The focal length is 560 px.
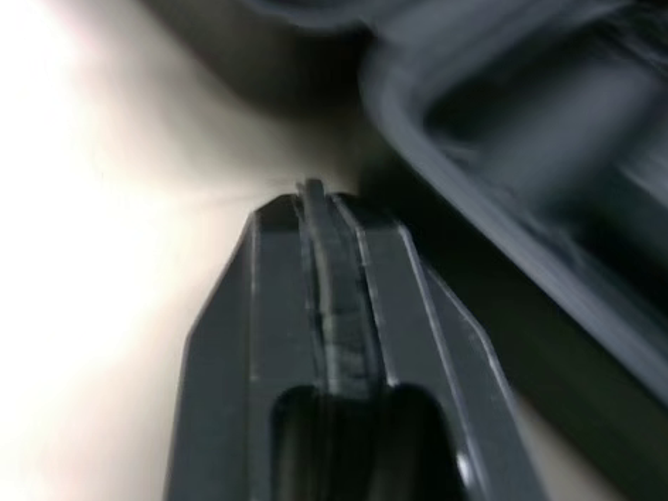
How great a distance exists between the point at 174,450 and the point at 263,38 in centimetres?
7.4

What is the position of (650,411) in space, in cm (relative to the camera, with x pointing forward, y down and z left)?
(7.2, 2.0, -3.9)

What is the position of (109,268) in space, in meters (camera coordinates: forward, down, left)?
(0.092, 0.003, 0.038)

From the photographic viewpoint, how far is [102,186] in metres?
0.100

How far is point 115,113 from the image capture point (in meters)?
0.107

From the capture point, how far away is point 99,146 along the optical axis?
10.3cm

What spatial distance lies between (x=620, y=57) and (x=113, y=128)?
0.368ft

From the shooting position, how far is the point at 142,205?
0.325 feet

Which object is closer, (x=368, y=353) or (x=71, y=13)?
(x=368, y=353)

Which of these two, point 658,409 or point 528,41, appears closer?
point 658,409

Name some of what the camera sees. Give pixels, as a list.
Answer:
- pale counter (19, 232)
- black tool case (514, 163)

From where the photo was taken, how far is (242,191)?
10.4cm

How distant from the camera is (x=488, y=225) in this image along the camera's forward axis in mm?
76

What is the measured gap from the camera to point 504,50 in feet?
0.345

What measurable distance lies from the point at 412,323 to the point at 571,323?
25 mm

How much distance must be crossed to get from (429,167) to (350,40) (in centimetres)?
3.3

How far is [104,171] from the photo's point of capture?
0.101 m
